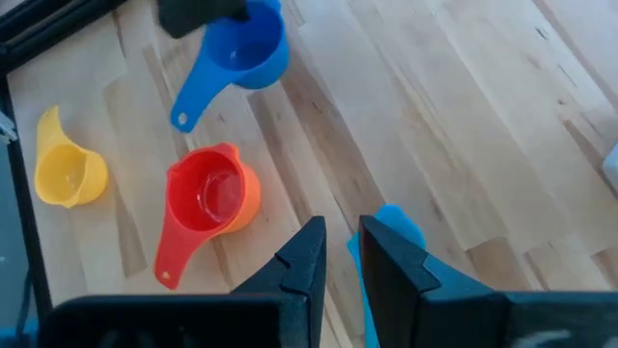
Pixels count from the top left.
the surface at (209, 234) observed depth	285 mm
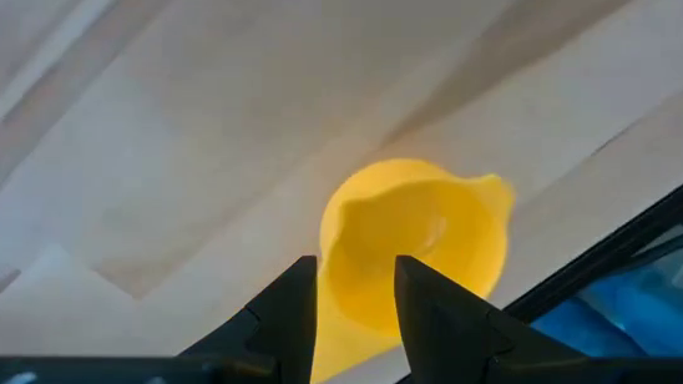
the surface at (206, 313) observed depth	193 mm
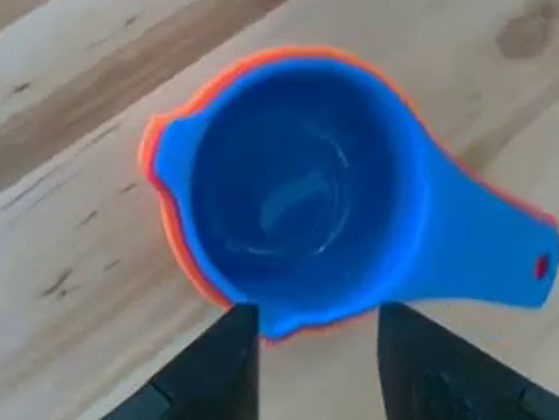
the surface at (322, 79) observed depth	183 mm
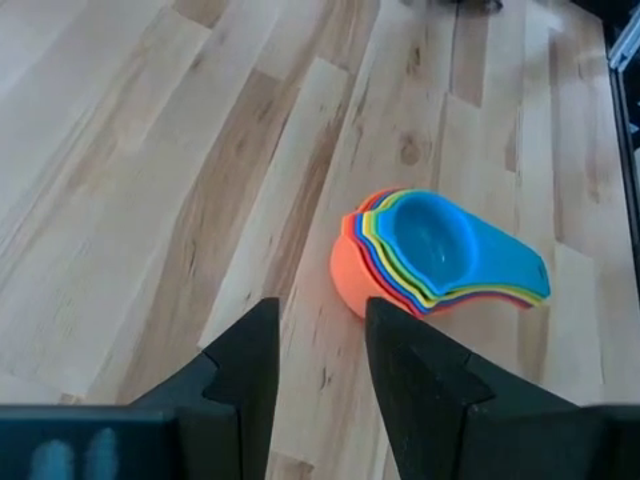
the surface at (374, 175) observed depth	359 mm
